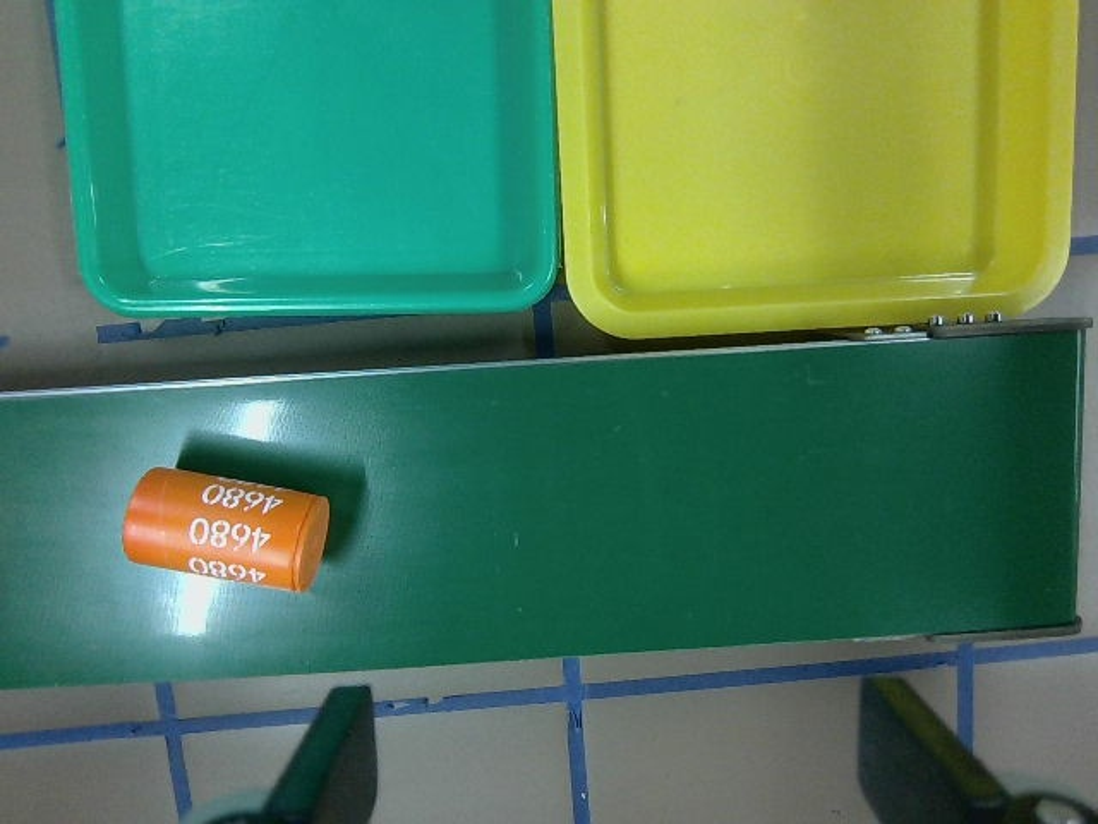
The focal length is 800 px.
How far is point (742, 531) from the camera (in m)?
0.40
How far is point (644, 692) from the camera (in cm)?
48.1
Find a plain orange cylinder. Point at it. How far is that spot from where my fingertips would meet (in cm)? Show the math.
Where the fingertips would meet: pixel (611, 699), depth ≈ 16.0 cm
Plain orange cylinder: pixel (193, 522), depth ≈ 37.3 cm
Ahead = object depth - fingertip depth = 37.3 - 16.0 = 21.3 cm
Right of the fingertips ≈ -18.0 cm
Down from the fingertips ≈ -0.6 cm
Distance = sqrt(ahead^2 + right^2 + down^2) = sqrt(21.3^2 + (-18.0)^2 + (-0.6)^2) = 27.9 cm
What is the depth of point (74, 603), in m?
0.40
